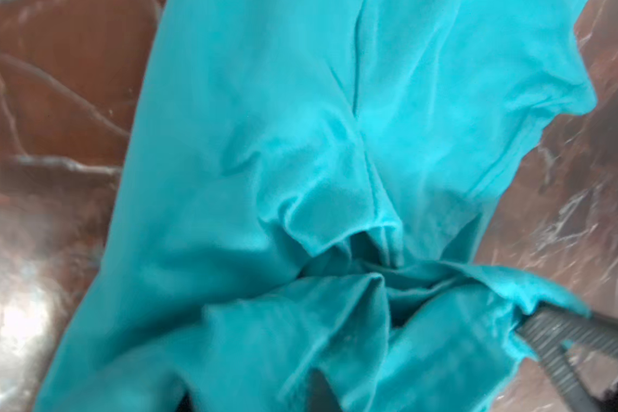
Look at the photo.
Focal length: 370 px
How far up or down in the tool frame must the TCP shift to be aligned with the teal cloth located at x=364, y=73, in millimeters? 62 millimetres up.
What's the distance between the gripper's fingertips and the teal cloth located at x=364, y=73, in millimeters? 100 millimetres.
